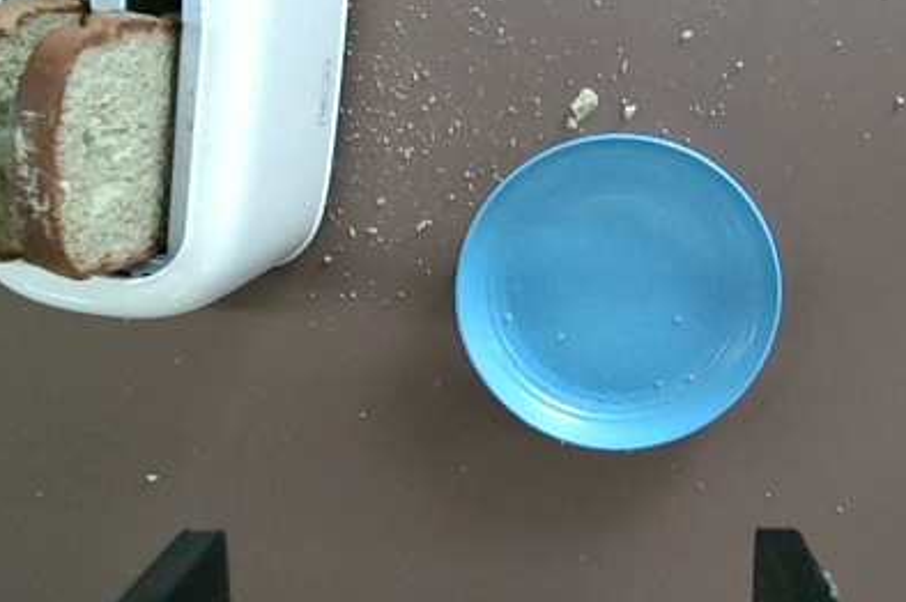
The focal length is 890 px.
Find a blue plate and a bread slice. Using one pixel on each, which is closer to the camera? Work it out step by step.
Blue plate: at (622, 276), depth ~ 55.9 cm
Bread slice: at (95, 99), depth ~ 34.6 cm
Compare the depths: 34.6 < 55.9
Closer: bread slice
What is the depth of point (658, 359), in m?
0.567
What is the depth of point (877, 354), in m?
0.568
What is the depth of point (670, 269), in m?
0.556
